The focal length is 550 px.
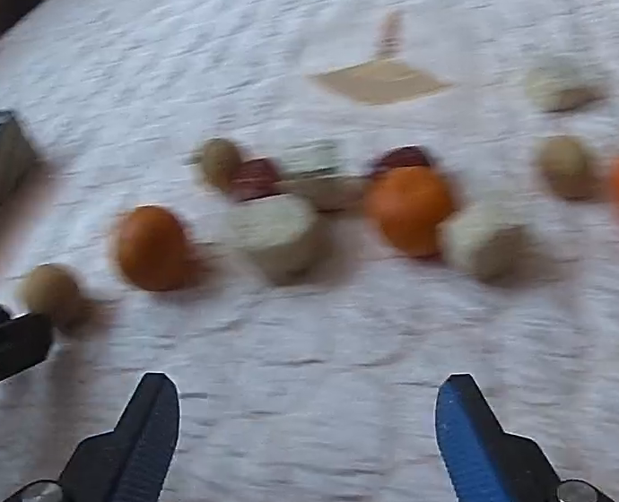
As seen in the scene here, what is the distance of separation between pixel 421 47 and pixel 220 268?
17.7 centimetres

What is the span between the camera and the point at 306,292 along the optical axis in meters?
0.198

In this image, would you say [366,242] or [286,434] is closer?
[286,434]

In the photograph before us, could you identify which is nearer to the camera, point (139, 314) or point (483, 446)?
point (483, 446)

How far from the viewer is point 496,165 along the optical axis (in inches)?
8.76

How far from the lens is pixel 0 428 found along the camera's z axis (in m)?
0.181

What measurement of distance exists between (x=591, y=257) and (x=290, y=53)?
213mm

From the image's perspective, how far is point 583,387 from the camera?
0.152 m

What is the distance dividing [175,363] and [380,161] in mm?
110

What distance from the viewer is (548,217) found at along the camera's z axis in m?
0.199

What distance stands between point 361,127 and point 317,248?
82 millimetres

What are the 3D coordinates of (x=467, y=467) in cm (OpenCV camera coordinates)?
(2.9, 3.9, 9.3)

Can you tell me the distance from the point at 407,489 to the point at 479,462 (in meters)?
0.063

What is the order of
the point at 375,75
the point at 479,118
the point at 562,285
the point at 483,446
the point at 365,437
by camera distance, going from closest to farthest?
the point at 483,446 → the point at 365,437 → the point at 562,285 → the point at 479,118 → the point at 375,75

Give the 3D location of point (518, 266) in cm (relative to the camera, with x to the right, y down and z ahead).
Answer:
(7.5, 0.6, 18.7)

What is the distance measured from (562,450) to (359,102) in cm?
19.0

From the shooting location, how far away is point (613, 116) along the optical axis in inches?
9.00

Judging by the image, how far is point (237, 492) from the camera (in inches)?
6.03

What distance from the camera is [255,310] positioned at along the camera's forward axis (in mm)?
197

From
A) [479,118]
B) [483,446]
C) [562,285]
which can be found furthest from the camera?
[479,118]

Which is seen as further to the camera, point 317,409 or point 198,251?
point 198,251

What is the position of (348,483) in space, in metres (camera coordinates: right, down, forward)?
(0.011, 0.067, 0.149)

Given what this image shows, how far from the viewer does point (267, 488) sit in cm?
15.3
